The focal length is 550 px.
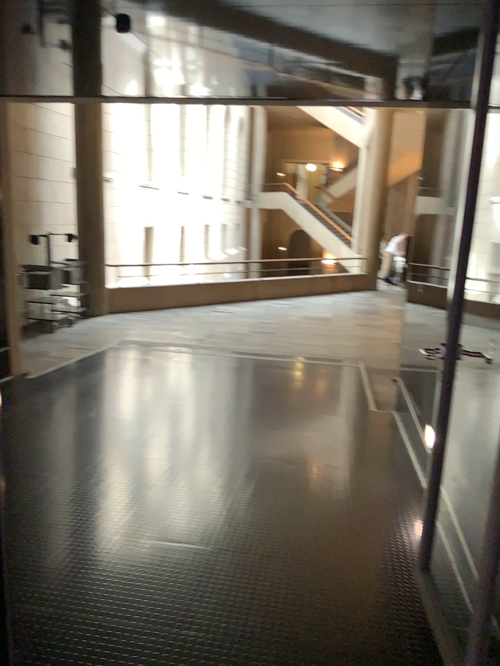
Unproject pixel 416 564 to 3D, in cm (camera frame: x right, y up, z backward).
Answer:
(76, -107, -254)

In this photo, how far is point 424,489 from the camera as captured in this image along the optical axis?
2.37 m

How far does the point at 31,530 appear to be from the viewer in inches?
111

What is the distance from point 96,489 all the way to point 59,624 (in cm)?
123

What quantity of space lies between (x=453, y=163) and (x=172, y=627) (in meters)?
3.06

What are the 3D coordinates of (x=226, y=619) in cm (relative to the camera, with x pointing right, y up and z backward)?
(-10, -116, -224)

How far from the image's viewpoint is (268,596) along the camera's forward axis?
2.40 meters

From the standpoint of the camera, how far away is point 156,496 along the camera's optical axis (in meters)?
3.27

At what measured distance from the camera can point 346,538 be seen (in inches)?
114

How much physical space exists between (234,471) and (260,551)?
3.05 feet

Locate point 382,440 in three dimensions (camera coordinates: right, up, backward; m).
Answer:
(1.01, -0.84, -4.27)

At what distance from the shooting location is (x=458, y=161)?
3.44 metres

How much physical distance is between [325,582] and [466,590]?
0.84 metres

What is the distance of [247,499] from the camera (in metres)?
3.29

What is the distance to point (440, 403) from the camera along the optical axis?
2256mm

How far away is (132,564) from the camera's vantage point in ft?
8.46
